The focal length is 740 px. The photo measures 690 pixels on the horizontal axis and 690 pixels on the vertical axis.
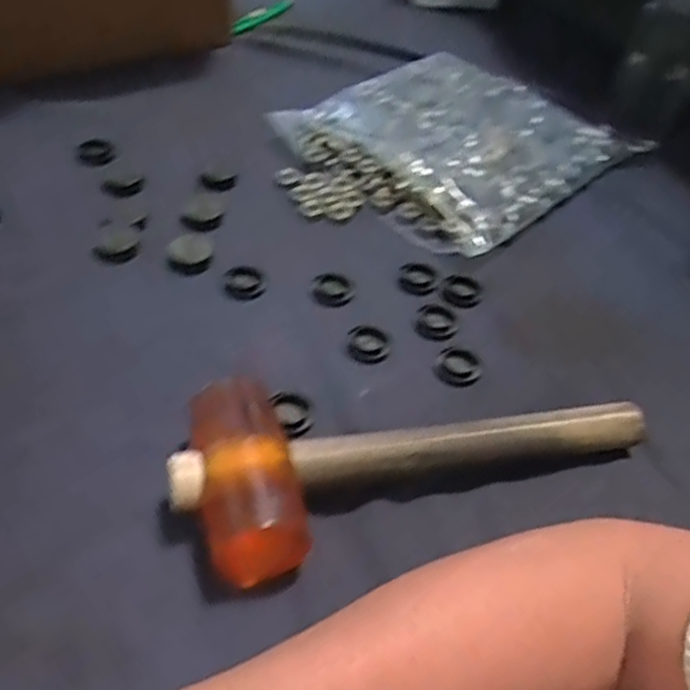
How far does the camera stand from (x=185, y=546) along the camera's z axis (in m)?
0.414

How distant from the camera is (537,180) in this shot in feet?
2.269

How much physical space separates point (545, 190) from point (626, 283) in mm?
114

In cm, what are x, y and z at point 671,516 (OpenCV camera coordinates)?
(21.5, 11.4, 48.7)

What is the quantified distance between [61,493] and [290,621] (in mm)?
158

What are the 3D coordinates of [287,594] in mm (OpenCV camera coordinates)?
(-31, 134, 398)

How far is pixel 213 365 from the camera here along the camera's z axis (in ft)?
1.698

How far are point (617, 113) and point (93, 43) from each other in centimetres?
57.4

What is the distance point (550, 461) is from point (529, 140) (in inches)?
14.49

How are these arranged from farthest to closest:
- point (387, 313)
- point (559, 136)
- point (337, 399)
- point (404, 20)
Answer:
point (404, 20) → point (559, 136) → point (387, 313) → point (337, 399)

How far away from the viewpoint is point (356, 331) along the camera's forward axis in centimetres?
53.7

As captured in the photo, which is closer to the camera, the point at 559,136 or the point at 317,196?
the point at 317,196

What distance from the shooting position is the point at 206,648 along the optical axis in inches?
14.69

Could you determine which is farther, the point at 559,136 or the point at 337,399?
the point at 559,136

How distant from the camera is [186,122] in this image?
71.0 centimetres

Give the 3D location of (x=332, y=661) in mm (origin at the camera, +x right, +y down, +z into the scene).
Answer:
(-4, 106, 247)

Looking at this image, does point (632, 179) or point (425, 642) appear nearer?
point (425, 642)

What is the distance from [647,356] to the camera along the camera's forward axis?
2.110ft

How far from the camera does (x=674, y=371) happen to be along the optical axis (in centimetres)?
62.7

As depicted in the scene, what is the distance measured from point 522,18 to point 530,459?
2.556 feet

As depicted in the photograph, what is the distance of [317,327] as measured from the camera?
55.1cm

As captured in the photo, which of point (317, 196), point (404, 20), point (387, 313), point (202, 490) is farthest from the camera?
point (404, 20)

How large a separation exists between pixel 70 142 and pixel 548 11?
0.682 m
